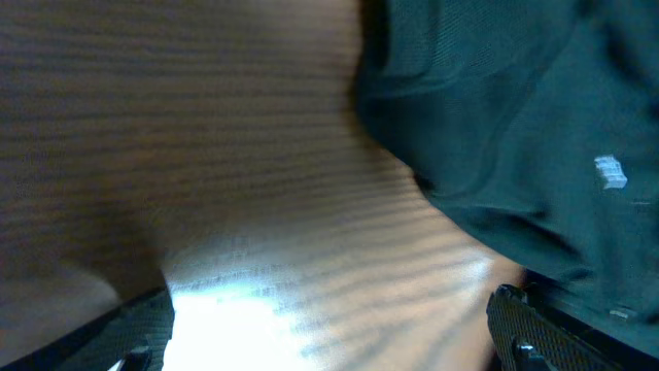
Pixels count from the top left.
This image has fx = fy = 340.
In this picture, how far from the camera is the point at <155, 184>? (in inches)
I'd estimate 3.7 in.
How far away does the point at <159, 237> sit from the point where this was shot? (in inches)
It's 3.7 in away.
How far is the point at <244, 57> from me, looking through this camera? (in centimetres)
The depth is 10.0 cm.
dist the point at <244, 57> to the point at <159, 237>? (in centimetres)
5.8 cm
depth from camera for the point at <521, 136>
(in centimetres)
The camera is 16.5 cm from the point at <521, 136>.
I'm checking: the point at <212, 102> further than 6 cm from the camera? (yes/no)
Yes.
